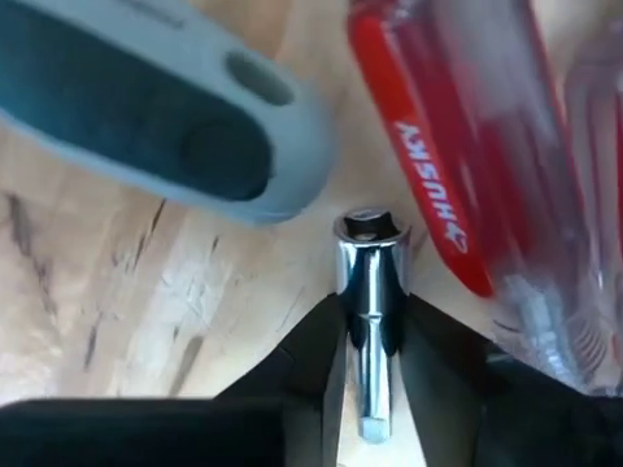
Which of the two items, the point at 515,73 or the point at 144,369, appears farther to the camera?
the point at 144,369

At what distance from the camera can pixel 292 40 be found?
7.3cm

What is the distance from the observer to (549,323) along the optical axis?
0.314 ft

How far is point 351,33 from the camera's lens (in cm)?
6.9

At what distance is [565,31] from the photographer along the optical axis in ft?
0.250

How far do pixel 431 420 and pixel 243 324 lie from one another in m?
0.047

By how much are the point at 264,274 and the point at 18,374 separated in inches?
2.59

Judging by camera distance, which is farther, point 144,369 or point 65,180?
point 144,369

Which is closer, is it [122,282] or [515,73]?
[515,73]

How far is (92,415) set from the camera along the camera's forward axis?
0.034m

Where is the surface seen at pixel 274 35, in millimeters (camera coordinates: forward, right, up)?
(72, -6, 34)

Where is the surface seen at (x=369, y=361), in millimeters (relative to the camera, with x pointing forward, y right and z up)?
(99, 14, -31)

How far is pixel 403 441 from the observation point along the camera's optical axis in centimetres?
12.4

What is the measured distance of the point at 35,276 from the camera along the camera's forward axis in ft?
0.299

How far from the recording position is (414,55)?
0.233 ft

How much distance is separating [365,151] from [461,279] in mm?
38

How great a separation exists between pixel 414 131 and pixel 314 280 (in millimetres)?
40

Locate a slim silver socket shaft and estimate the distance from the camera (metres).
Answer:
(371,305), 0.093 metres
